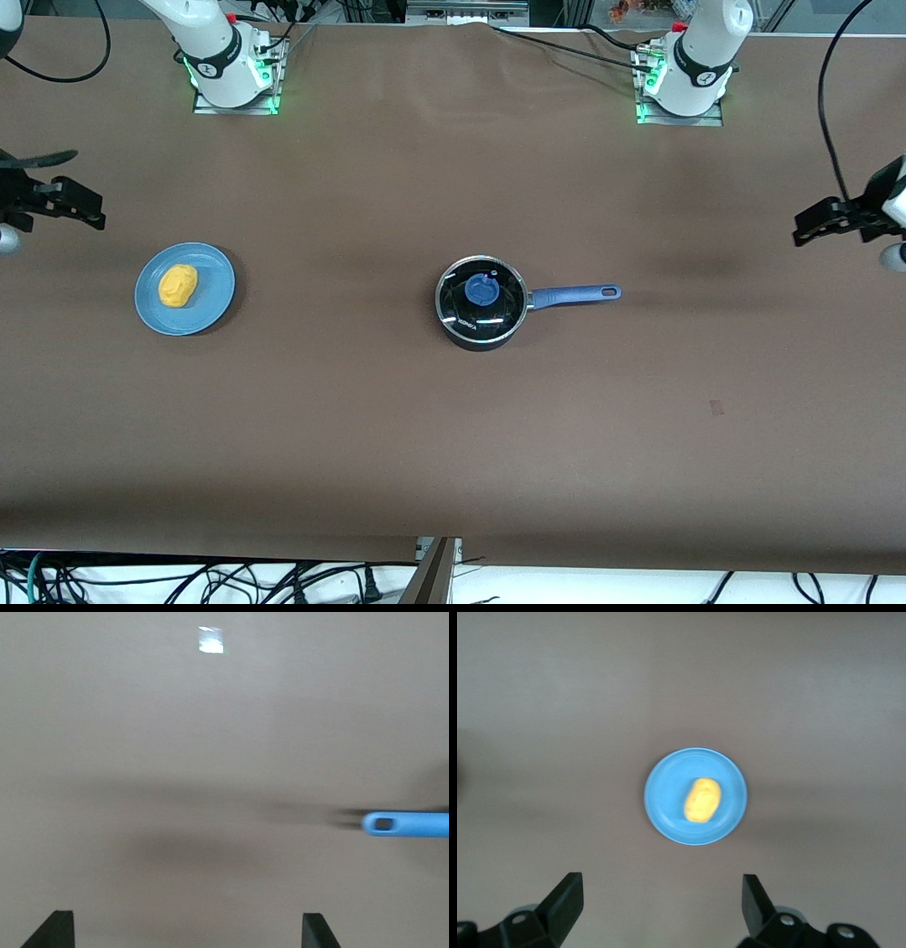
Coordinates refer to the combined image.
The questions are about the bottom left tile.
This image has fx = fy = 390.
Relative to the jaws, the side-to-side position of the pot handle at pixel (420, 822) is 9.7 inches to the right.
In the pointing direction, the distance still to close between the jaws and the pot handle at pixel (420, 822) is 10.9 inches.
